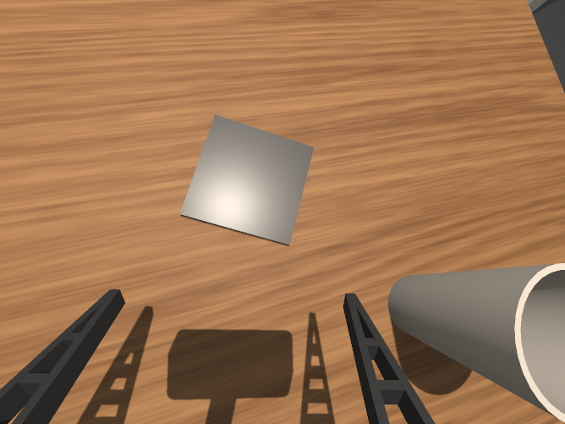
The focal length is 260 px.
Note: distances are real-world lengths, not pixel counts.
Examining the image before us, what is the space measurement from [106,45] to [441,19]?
0.330 meters

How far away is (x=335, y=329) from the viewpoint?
0.673 feet

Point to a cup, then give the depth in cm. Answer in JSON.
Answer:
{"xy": [491, 328], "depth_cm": 12.1}

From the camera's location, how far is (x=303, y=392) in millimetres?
192

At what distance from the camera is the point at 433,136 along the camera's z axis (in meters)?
0.257

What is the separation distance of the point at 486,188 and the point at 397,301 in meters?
0.154

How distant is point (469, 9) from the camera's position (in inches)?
11.80

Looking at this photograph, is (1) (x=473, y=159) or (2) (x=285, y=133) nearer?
(2) (x=285, y=133)

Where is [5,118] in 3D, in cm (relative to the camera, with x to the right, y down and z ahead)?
(-19.9, -6.7, 19.0)

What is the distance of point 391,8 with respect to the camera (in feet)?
0.912

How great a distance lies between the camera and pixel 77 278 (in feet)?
0.588

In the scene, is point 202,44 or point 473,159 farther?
point 473,159

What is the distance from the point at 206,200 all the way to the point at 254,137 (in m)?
0.065

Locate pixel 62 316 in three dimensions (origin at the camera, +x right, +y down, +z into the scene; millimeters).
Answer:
(-146, 69, 173)

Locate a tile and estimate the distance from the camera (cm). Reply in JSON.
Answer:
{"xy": [249, 180], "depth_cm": 21.0}

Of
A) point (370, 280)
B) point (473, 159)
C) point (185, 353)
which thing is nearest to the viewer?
point (185, 353)

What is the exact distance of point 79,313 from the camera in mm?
176

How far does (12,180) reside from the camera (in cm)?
18.3

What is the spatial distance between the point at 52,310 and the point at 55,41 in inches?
7.95
